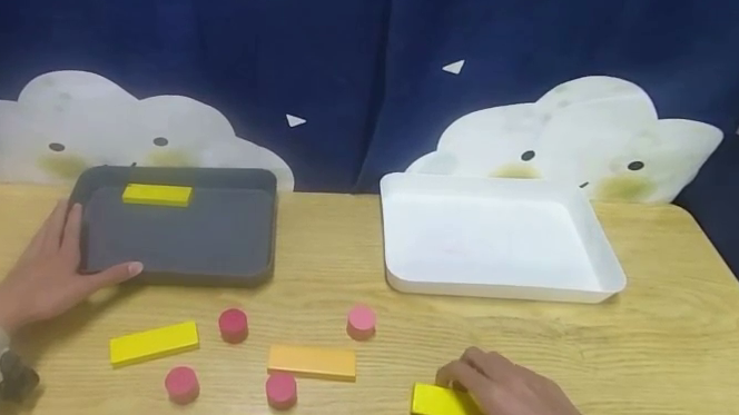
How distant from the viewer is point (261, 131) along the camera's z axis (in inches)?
25.92

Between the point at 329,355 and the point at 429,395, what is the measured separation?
0.343 ft

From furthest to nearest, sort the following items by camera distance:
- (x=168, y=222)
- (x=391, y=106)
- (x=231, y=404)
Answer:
(x=168, y=222) → (x=391, y=106) → (x=231, y=404)

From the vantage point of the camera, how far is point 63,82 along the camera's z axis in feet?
1.78

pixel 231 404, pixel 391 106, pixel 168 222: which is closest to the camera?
pixel 231 404

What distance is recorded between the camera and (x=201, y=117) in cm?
63.1

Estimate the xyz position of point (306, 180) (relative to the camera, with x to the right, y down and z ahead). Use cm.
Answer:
(-8.7, -4.1, 72.9)

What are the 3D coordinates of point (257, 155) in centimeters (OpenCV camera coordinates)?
(-14.8, -7.6, 69.2)

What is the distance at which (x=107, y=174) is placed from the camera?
69.3 cm

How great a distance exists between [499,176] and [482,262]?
13.3 cm

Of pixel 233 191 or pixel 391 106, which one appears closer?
pixel 391 106

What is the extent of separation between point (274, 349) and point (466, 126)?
0.37m

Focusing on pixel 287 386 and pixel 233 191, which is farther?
pixel 233 191

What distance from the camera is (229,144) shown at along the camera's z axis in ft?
2.21

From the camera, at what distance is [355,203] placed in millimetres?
741

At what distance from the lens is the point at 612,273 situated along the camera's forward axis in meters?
0.68

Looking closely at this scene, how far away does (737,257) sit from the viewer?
74.1 centimetres

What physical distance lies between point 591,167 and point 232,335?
507mm

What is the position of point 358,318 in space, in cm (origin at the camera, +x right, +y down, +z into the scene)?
(-1.4, 13.1, 60.4)

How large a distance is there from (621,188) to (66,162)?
2.431 feet

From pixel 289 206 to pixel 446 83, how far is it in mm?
276

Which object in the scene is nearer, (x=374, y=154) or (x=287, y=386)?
(x=287, y=386)

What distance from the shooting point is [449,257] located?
2.252 feet
